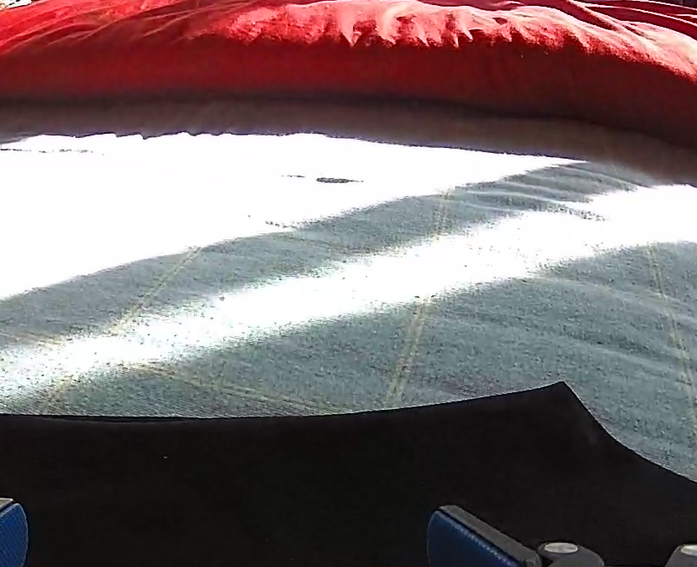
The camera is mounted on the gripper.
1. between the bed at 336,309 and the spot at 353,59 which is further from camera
the spot at 353,59
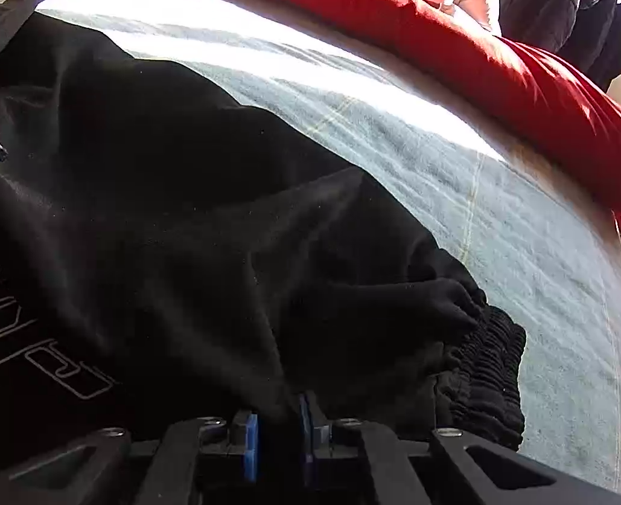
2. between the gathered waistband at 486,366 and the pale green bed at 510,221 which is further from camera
the pale green bed
